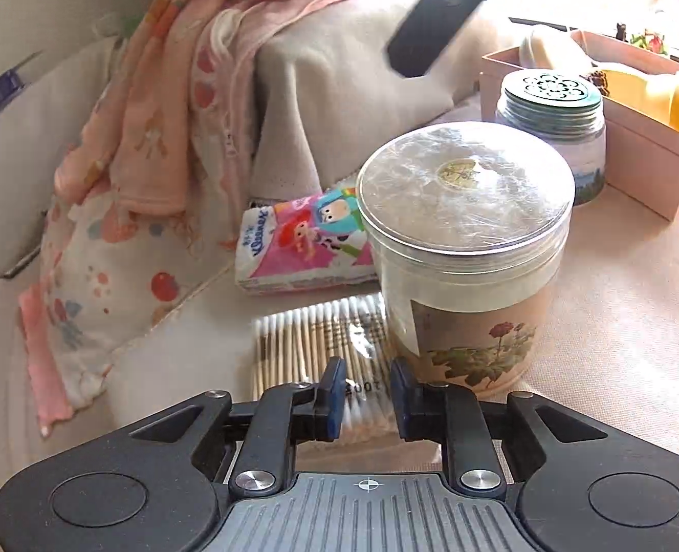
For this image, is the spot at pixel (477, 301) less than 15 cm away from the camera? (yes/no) Yes
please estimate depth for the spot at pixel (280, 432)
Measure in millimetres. 78 mm
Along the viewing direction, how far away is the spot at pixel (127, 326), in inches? 12.7 in
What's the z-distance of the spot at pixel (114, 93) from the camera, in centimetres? 34.0 cm
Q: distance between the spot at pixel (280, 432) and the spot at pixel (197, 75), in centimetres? 26.3 cm
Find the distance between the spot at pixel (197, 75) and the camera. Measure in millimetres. 244 mm
